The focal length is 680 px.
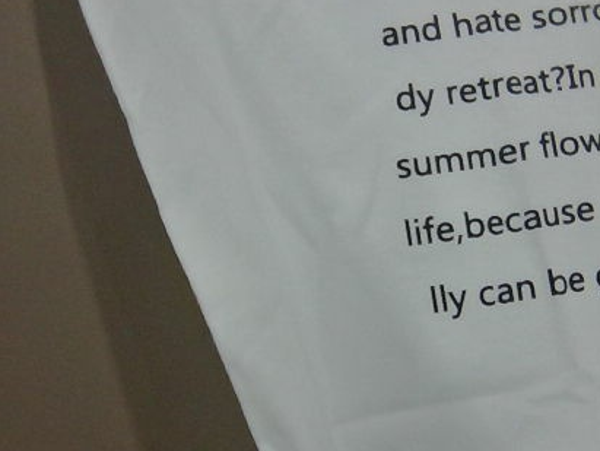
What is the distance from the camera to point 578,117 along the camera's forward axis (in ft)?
0.751

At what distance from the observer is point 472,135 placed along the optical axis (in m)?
0.226

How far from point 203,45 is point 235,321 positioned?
0.295 ft

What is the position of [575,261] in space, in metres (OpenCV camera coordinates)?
(0.091, 0.012, 0.223)

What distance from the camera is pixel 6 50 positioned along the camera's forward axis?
0.721ft

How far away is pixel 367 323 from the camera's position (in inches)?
8.48

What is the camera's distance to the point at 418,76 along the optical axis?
0.226 meters

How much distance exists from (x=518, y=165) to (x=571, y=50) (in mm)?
45

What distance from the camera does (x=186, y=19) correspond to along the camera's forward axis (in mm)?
223

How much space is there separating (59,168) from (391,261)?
0.110 m

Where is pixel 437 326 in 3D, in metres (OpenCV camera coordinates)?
(0.044, 0.032, 0.217)

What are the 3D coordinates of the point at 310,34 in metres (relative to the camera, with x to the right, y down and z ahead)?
(0.003, -0.063, 0.225)

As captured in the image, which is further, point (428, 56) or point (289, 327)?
point (428, 56)

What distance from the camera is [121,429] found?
20.7 centimetres

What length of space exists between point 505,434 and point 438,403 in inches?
0.95

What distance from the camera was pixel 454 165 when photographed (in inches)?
8.82

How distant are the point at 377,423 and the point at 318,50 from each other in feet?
0.400

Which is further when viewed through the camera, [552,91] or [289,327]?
[552,91]

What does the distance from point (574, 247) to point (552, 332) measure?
29 millimetres

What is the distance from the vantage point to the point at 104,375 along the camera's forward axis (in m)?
0.209

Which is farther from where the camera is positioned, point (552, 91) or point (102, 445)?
point (552, 91)
